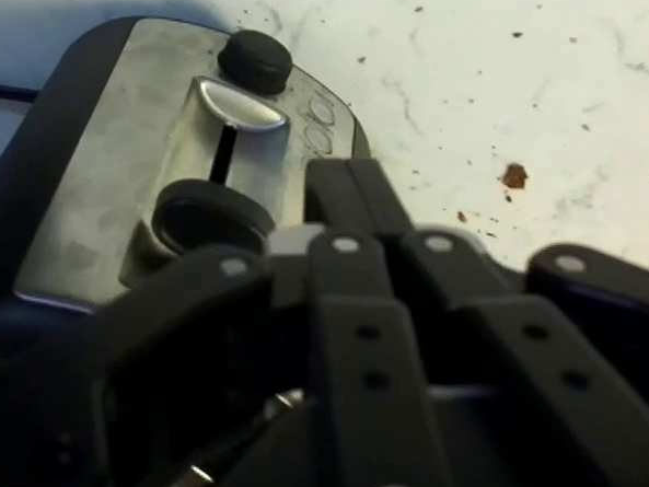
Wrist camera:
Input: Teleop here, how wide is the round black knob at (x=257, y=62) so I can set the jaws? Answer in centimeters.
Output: 2.7
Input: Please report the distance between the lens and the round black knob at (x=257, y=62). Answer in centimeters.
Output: 30.4
